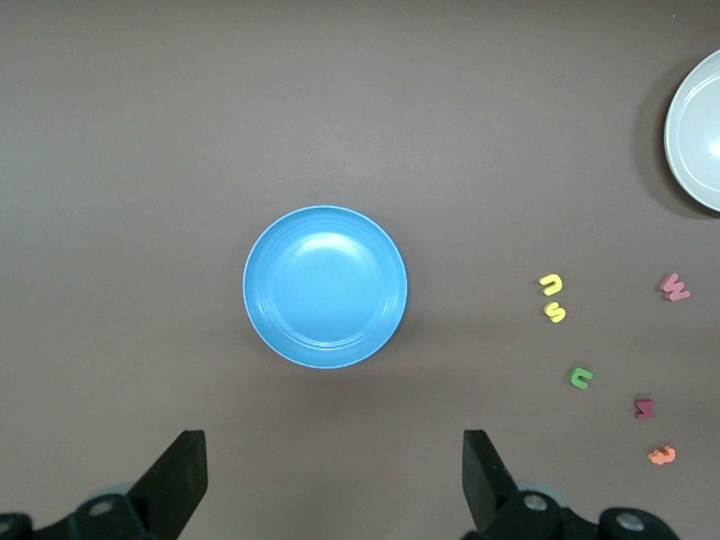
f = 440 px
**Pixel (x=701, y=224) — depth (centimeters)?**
53.3

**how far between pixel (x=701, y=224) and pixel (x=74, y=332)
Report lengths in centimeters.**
80.2

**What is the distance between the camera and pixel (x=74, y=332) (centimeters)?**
55.8

